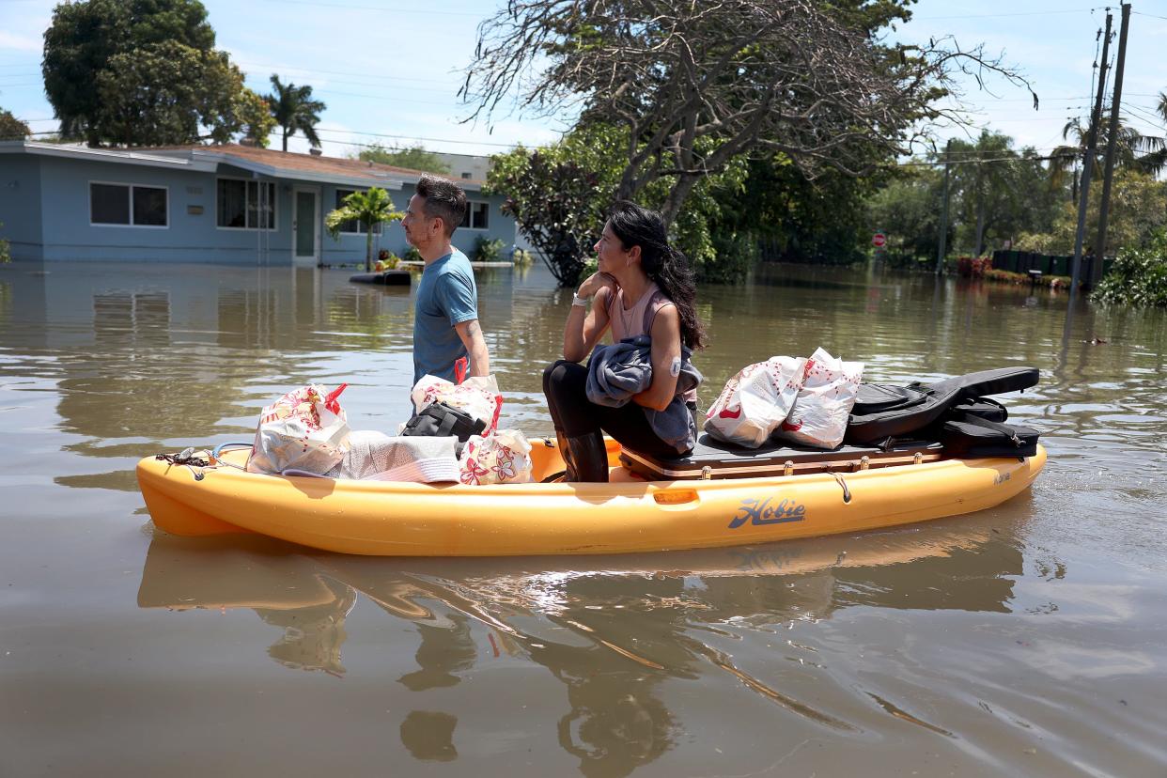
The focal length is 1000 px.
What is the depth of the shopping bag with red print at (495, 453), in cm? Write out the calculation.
Edge pixels: (459, 459), (531, 459)
Physical size: about 34.6 cm
Size in the image = 531 - 459 = 72 px
Depth = focal length * physical size / size in the image = 1000 * 34.6 / 72 = 480.6 cm
